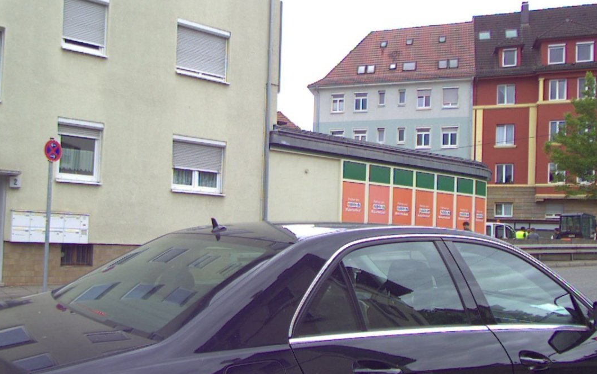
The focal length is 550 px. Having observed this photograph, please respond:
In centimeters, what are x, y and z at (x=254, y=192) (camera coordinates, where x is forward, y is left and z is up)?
(1554, 124, -14)

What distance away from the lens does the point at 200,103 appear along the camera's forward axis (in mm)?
14460

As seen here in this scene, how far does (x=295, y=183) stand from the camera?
54.5 feet

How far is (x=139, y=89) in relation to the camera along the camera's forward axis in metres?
13.3

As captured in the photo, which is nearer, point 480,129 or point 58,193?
point 58,193

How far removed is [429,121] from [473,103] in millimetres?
3818

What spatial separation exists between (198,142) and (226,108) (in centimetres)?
123

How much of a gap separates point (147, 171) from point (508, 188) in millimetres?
42722

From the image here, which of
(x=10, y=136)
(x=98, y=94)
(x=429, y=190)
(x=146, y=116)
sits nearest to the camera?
(x=10, y=136)

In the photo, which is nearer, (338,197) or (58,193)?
(58,193)

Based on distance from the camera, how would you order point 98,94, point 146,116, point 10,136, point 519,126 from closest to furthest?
point 10,136, point 98,94, point 146,116, point 519,126

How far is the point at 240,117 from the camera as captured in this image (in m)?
15.3

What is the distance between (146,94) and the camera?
13423 millimetres

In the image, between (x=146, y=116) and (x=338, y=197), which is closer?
(x=146, y=116)

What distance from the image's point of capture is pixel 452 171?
21.6 meters

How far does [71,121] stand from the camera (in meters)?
12.2

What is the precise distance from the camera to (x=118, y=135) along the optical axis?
42.3ft

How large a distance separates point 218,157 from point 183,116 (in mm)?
1470

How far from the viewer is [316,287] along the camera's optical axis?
3.65 m

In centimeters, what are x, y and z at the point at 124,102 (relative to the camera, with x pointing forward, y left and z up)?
(1304, 419, 199)

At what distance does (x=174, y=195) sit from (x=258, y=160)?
2.87 m

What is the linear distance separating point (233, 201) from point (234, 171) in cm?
78

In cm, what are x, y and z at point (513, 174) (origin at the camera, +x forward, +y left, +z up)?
(5039, -1803, 96)
